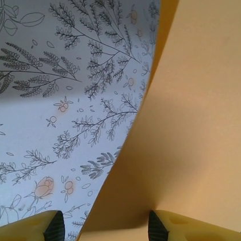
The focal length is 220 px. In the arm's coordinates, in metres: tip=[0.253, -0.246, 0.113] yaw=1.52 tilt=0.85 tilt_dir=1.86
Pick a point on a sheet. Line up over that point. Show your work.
Sheet: at (203, 127)
Spot straight below the gripper: (106, 220)
Offset right in the picture ≈ 0.008 m
Offset up in the picture ≈ 0.041 m
Picture right, in the arm's axes = (cos(yaw), sin(yaw)) = (cos(1.52), sin(1.52)) = (0.051, 0.999)
Picture up, in the arm's axes = (-sin(yaw), cos(yaw)) = (-0.999, 0.051)
Move = offset right * picture right + offset up * picture up = 0.008 * (0.051, 0.999) + 0.041 * (-0.999, 0.051) = (-0.041, 0.010) m
Goal = tip + move = (0.253, -0.246) + (-0.041, 0.010) = (0.212, -0.236) m
Distance to move = sqrt((-0.041)^2 + 0.010^2) = 0.042 m
Already lined up (within 0.02 m)? 0.042 >= 0.02, so no
